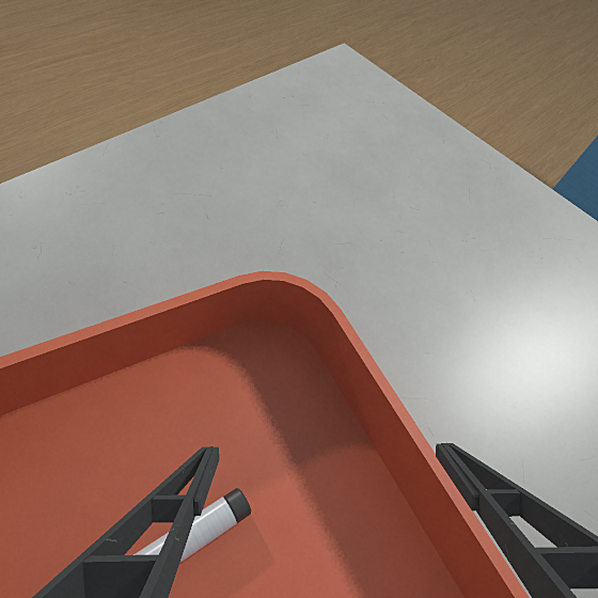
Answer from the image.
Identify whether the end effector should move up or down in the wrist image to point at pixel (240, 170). Needs to go up.
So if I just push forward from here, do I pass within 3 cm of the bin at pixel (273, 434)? no
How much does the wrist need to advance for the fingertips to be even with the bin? 12.9 cm in the pointing direction.
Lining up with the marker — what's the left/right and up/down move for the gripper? Roughly 5.2 cm left and 7.4 cm down.
